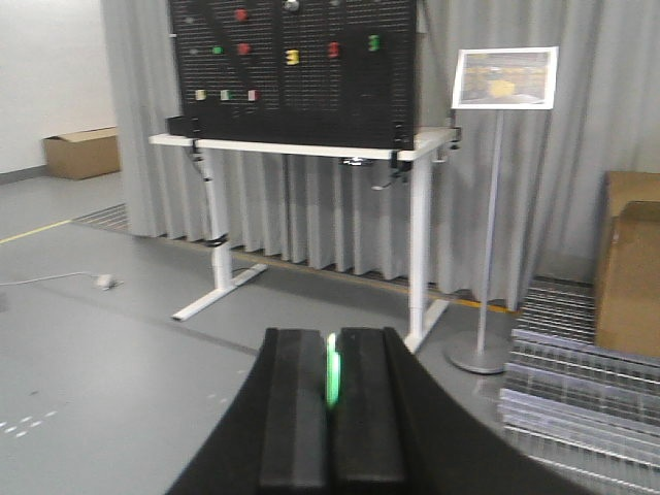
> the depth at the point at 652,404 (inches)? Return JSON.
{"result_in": 58.4}
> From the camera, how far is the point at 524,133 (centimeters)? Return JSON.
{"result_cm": 204.7}
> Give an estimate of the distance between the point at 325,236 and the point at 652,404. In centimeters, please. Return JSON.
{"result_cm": 161.3}
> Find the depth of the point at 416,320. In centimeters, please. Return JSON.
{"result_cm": 203.0}
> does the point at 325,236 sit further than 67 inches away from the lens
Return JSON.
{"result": true}
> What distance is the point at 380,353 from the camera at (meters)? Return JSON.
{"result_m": 0.109}
